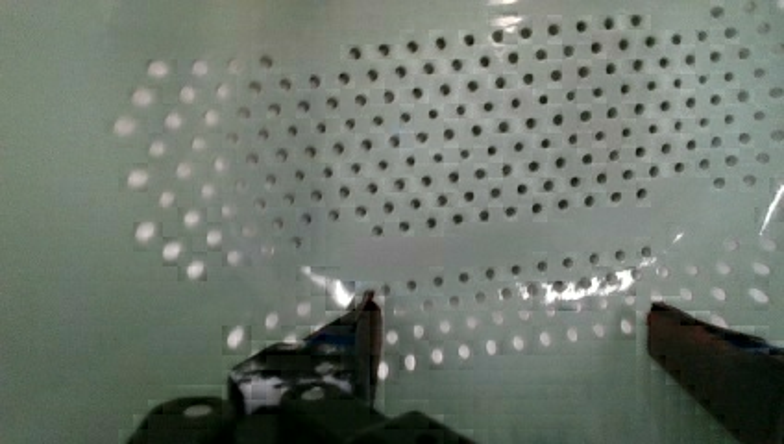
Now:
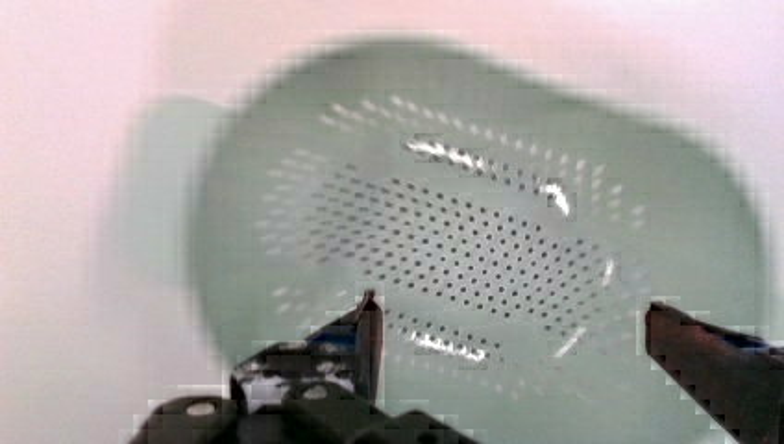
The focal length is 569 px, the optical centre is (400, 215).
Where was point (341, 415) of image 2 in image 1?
on the gripper
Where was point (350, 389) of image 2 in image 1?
on the gripper
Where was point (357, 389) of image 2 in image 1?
on the gripper
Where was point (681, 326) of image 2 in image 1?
on the gripper
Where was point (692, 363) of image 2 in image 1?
on the gripper
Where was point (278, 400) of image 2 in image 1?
on the gripper
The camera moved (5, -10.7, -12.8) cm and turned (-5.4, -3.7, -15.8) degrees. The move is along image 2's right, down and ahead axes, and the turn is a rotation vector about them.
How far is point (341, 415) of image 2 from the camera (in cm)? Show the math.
In image 1: it moves with the camera, so can't triangulate
Estimated depth ≈ 9.7 cm
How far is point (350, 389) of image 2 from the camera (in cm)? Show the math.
In image 1: it moves with the camera, so can't triangulate
Estimated depth ≈ 10.7 cm
